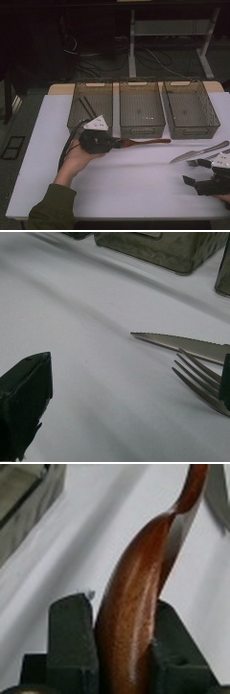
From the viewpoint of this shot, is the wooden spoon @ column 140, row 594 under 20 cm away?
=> yes
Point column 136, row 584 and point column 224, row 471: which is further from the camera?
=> point column 224, row 471
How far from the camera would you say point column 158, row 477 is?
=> 29.4 cm
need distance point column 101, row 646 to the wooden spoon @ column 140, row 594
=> 1.4 cm
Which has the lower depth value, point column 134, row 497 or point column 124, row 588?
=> point column 124, row 588
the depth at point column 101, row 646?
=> 8.8 cm
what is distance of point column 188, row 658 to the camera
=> 8.0 cm
